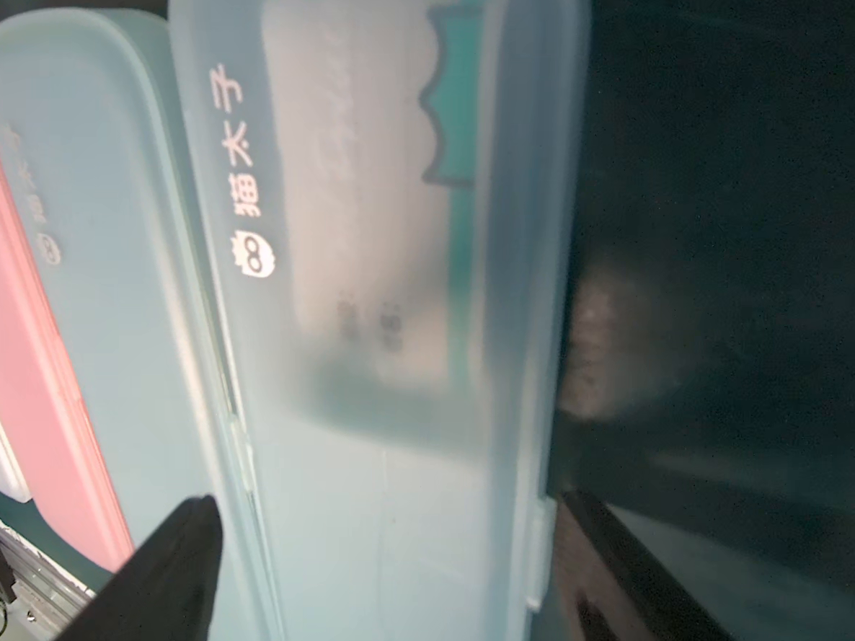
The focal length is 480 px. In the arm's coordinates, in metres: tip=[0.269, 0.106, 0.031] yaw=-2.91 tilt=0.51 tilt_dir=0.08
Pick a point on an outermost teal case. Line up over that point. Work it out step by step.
Outermost teal case: at (392, 221)
Where the gripper would land: (418, 496)
Error right in the image ≈ -0.005 m
Error up in the image ≈ 0.058 m
Image right, in the arm's axes = (cos(yaw), sin(yaw)) = (cos(-2.91), sin(-2.91)) = (-0.973, -0.230)
Image up, in the arm's axes = (-sin(yaw), cos(yaw)) = (0.230, -0.973)
Move = error right × image right + error up × image up = -0.005 × (-0.973, -0.230) + 0.058 × (0.230, -0.973) = (0.018, -0.055) m
New position = tip + move = (0.269, 0.106) + (0.018, -0.055) = (0.287, 0.051) m
Length of the move = √(0.018² + (-0.055)²) = 0.058 m
Lined up before the move (within 0.02 m)? 0.058 ≥ 0.02, so no
